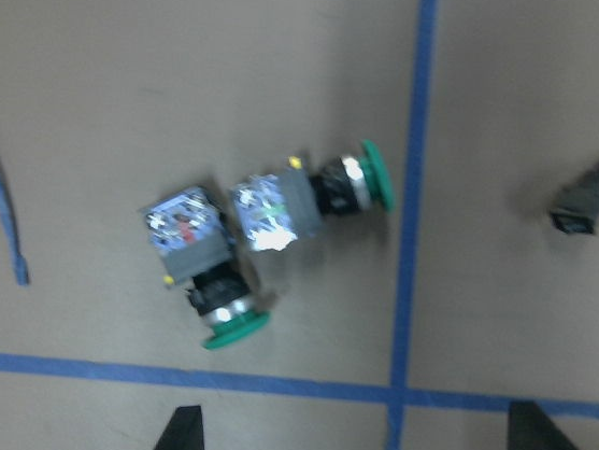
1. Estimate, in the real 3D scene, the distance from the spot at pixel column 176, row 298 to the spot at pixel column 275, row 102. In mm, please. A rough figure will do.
121 mm.
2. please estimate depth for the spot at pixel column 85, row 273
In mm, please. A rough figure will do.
276 mm.
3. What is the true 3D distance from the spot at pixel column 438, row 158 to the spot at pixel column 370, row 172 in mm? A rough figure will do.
53 mm.
